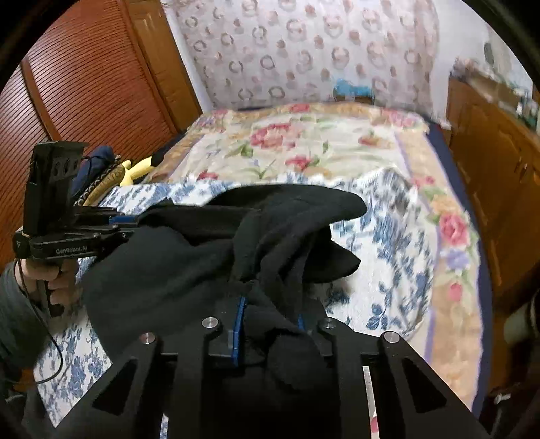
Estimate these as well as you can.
Q: So is pixel (320, 66) further from the camera than 0.7m, would you say?
A: Yes
Q: is pixel (114, 166) more distant from the lens than pixel (322, 268)
A: Yes
Q: Identify whichever of pixel (396, 106) and pixel (278, 165) lies farther from the camera.
A: pixel (396, 106)
Q: Does pixel (354, 313) fall at a range of less than 0.07m from the camera?
A: No
Q: From the camera, how far is pixel (121, 92)? Report lengths in m. Leave out the unit.
A: 0.797
